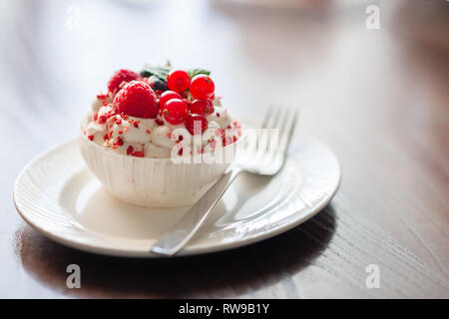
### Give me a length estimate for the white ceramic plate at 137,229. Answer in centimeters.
Around 15 centimeters, longest side.

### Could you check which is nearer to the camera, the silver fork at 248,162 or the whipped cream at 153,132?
The whipped cream, by the look of it.

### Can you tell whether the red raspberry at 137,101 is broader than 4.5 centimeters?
No.

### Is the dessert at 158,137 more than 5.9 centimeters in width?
Yes.

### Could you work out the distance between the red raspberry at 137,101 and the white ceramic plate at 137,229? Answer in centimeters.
I'd say 6 centimeters.

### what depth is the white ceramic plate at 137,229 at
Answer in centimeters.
It's about 33 centimeters away.

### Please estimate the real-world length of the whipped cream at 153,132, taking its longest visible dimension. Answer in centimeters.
Estimated 7 centimeters.

